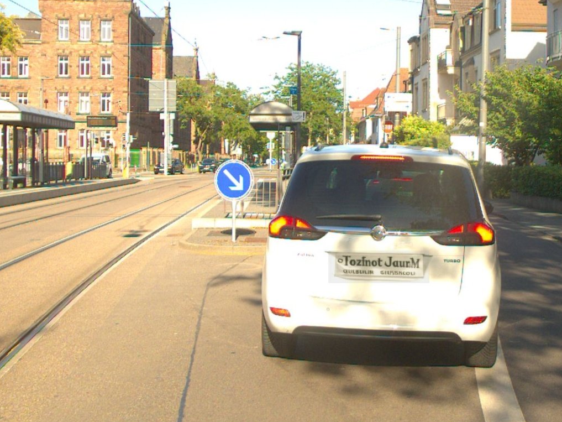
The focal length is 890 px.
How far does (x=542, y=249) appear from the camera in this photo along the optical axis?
52.6 ft

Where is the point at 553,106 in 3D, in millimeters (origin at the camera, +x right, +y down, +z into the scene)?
(8892, -3231, 28508)

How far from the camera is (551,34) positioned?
39479 millimetres

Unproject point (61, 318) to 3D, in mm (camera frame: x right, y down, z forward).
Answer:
(-2112, 977, 8832)

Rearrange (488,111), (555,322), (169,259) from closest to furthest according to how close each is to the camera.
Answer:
(555,322)
(169,259)
(488,111)

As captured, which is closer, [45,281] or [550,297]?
[550,297]

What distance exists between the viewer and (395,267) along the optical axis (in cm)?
624

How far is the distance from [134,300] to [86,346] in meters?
2.34

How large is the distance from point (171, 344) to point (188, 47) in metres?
27.9

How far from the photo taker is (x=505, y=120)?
1356 inches

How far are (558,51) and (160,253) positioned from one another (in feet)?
86.1

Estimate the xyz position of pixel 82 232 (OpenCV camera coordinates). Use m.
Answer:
(-4.11, 0.41, 18.88)

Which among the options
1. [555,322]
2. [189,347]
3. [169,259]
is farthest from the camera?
[169,259]

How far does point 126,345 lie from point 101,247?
8.37m

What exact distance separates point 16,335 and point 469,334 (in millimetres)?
4062

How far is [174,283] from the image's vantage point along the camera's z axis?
11218mm

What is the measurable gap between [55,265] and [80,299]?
322cm

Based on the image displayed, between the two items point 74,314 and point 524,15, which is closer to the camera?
point 74,314

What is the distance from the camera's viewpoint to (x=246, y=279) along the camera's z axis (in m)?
11.6

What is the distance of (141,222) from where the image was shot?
850 inches

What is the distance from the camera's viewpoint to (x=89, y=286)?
11.0 metres

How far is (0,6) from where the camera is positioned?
56919 mm

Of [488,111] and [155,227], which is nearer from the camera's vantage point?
[155,227]
